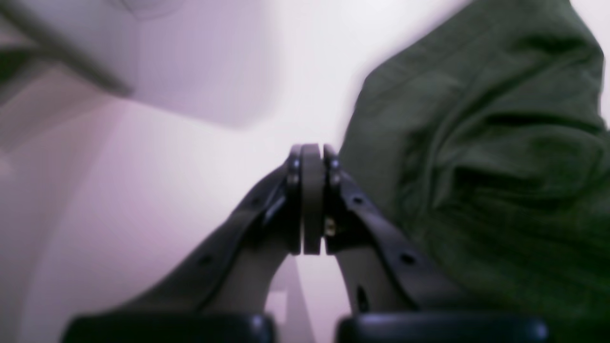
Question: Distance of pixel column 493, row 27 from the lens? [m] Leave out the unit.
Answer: 0.215

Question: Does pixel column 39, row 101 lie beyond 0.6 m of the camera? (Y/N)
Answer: N

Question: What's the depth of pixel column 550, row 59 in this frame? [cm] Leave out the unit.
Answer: 20.3

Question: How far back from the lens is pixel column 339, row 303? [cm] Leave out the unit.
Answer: 19.6

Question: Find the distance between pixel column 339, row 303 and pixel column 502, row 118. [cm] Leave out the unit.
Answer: 19.1

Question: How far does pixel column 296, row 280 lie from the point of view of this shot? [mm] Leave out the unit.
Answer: 208

